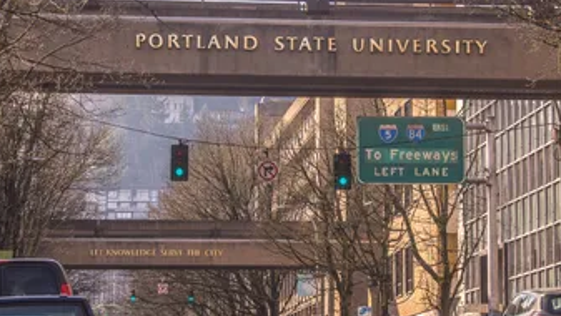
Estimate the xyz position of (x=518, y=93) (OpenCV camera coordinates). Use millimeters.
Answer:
(5050, -1359, 31236)

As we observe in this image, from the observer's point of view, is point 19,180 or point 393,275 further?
point 393,275

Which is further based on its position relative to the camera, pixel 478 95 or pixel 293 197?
pixel 293 197

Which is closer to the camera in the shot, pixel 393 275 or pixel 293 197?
pixel 293 197

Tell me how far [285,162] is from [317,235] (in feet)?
20.2

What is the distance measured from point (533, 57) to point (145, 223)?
37.8 metres

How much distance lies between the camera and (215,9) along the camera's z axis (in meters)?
29.6

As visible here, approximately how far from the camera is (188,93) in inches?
1209

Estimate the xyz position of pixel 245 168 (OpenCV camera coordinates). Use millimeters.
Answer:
(-1634, 505, 69194)

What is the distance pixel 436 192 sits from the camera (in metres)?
49.1

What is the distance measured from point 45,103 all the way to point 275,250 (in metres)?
37.4

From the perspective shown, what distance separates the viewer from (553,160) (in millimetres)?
47969

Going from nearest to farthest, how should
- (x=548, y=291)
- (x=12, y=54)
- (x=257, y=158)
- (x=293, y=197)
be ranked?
(x=12, y=54)
(x=548, y=291)
(x=293, y=197)
(x=257, y=158)

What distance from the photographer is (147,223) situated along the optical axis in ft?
216

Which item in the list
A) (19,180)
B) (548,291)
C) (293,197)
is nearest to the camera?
(548,291)

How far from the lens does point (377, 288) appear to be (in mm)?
57284

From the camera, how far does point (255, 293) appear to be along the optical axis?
75.0m

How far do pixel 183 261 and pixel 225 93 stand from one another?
35022mm

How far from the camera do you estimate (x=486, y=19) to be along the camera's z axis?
1182 inches

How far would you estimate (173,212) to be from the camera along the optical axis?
2953 inches

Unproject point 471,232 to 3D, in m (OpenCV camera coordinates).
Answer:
(7.49, 2.90, 57.73)

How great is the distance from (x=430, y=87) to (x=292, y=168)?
24.1m

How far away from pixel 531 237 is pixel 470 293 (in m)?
9.24
